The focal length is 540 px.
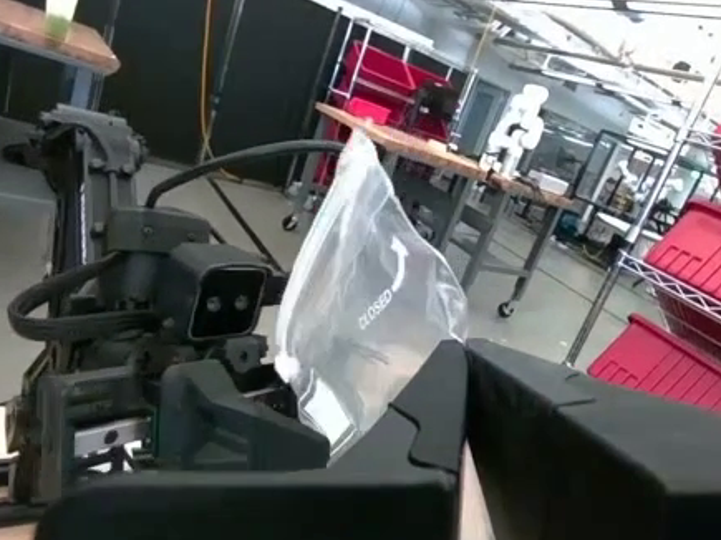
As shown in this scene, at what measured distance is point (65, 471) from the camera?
0.225 m

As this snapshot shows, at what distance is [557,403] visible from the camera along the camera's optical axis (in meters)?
0.063

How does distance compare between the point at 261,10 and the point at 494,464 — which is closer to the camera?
the point at 494,464

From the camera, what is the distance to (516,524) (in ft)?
0.241

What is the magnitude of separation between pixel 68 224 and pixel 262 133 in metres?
4.479

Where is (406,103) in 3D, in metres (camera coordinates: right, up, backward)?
(0.409, 1.435, -4.613)

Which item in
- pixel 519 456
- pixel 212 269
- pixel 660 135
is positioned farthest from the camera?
pixel 660 135

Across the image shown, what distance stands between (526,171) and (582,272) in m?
2.148

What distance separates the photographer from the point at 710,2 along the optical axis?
156.70 inches

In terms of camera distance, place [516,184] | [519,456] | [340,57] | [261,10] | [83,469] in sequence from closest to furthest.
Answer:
[519,456] → [83,469] → [516,184] → [261,10] → [340,57]

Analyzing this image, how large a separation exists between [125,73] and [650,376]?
13.894 feet

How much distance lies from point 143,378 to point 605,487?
0.244 metres

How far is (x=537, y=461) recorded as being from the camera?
2.62 inches

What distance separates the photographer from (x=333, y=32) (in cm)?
466.6

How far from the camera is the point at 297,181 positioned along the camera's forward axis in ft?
16.495

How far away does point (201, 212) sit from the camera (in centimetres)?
381.5

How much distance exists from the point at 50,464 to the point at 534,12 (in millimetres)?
6223

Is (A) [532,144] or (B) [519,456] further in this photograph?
(A) [532,144]

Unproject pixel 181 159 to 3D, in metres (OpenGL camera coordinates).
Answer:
(-1.477, 0.917, -4.615)

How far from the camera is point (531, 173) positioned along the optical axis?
3.629 meters

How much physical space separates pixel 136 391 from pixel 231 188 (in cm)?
465.7

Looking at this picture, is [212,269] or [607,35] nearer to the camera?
[212,269]

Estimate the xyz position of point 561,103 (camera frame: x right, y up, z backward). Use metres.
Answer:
(2.102, 1.742, -5.444)
